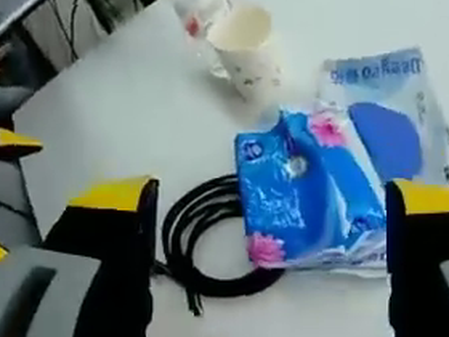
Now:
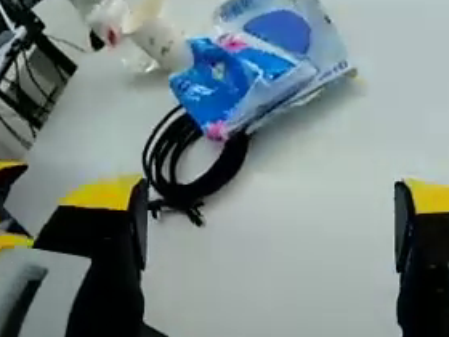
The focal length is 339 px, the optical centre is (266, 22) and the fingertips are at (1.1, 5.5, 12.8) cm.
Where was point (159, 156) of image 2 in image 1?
[184, 219]
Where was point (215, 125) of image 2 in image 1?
[263, 240]
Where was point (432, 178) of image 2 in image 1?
out of view
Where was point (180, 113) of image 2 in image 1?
[228, 184]
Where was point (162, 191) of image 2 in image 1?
[171, 259]
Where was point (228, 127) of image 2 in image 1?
[278, 258]
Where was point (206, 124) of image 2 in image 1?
[253, 233]
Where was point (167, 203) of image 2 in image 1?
[170, 273]
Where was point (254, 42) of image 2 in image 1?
[353, 142]
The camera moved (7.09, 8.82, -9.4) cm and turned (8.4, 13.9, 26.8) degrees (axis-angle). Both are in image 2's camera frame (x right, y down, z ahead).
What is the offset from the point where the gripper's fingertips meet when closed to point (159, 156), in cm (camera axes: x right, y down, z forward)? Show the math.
In image 1: (184, 219)
Lens distortion: too large to triangulate
Estimated depth ≈ 29.4 cm
Right of the camera ≈ -10.2 cm
Down from the camera ≈ 12.8 cm
From the fingertips = (right, down, depth) − fingertips = (-10.2, 12.8, 29.4) − (1.1, 5.5, 12.8) = (-11.3, 7.3, 16.6) cm
Between the fingers? no
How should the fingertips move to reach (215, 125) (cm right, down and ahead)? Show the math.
In image 1: (263, 240)
Lens distortion: too large to triangulate
Estimated depth ≈ 27.4 cm
Right of the camera ≈ -4.3 cm
Down from the camera ≈ 8.7 cm
From the fingertips = (right, down, depth) − fingertips = (-4.3, 8.7, 27.4) − (1.1, 5.5, 12.8) = (-5.4, 3.2, 14.6) cm
Between the fingers? no
